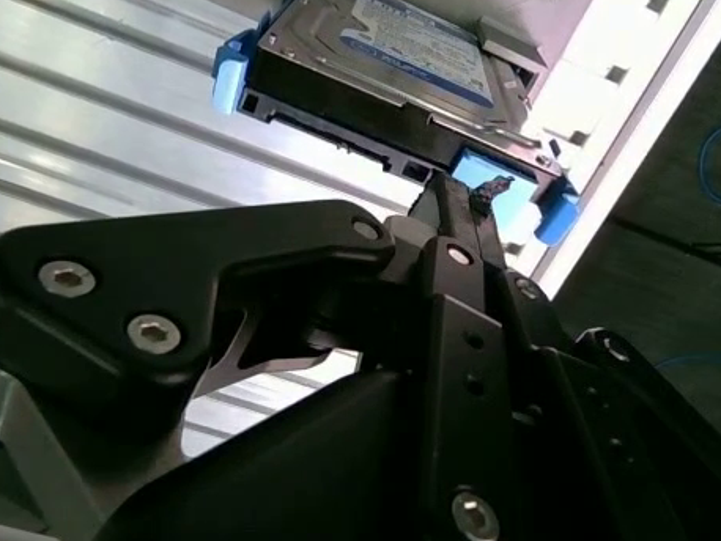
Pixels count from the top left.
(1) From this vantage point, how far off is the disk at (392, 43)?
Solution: 9.1 inches
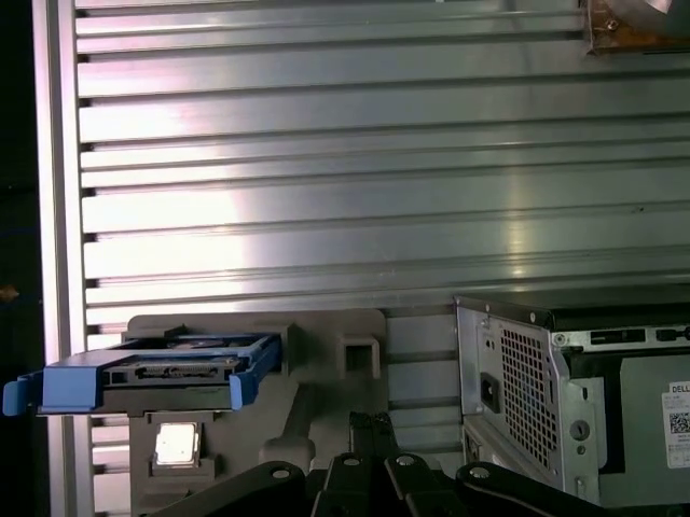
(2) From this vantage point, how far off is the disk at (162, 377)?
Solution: 8.3 inches
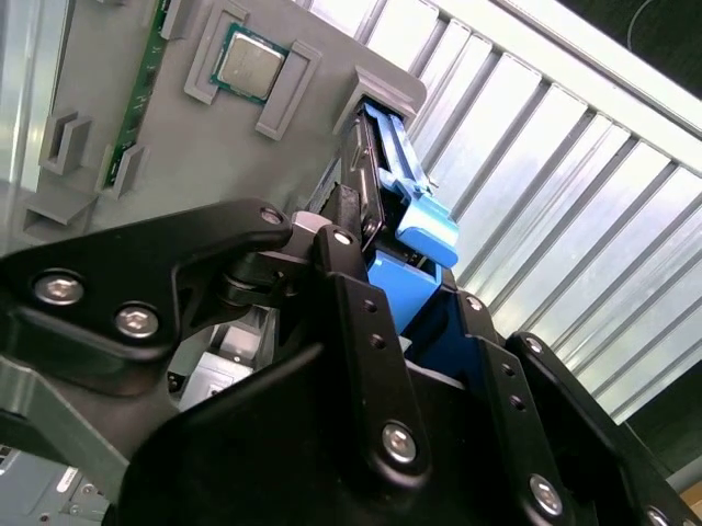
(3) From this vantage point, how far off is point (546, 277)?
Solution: 14.1 inches
